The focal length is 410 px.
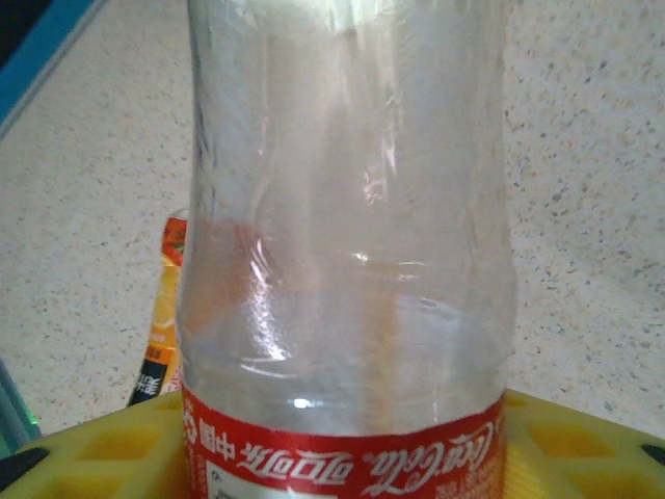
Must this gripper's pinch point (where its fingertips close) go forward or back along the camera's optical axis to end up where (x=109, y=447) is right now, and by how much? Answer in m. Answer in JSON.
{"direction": "back", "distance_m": 0.023}

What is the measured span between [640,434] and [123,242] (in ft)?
1.123

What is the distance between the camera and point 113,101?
36.9cm

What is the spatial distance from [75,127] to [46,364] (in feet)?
0.708

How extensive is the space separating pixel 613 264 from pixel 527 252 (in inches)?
1.63

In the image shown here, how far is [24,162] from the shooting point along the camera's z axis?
0.393 meters

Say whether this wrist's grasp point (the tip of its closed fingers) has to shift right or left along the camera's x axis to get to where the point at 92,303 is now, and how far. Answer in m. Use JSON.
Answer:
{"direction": "left", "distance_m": 0.193}

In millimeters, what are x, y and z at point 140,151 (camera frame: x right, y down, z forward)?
(-164, -87, 342)

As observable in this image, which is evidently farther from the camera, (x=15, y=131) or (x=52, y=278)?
(x=15, y=131)

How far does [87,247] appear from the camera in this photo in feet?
1.108

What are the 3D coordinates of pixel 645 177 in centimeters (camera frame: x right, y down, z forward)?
(16.4, -4.0, 21.2)

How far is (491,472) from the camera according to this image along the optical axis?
0.198ft

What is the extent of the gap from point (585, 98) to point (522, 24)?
0.065 metres

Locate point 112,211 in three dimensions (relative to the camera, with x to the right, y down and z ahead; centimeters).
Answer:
(-18.5, -3.5, 33.7)

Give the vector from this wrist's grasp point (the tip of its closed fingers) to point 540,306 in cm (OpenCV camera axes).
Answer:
(10.9, -0.7, 12.2)

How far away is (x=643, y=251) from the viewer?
0.205 metres

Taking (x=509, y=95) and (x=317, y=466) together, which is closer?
(x=317, y=466)

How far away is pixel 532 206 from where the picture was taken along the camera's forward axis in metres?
0.228

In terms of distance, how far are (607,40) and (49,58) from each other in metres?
0.536

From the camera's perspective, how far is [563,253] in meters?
0.217

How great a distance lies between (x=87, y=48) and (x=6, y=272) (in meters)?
0.231

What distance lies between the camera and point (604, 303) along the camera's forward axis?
206mm

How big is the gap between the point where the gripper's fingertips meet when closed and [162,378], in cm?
15.5

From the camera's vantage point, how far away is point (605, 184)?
218mm

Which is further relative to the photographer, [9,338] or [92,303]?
[9,338]

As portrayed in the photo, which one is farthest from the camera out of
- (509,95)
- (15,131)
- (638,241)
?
(15,131)

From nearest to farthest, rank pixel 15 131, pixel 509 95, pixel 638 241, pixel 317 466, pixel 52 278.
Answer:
pixel 317 466, pixel 638 241, pixel 509 95, pixel 52 278, pixel 15 131
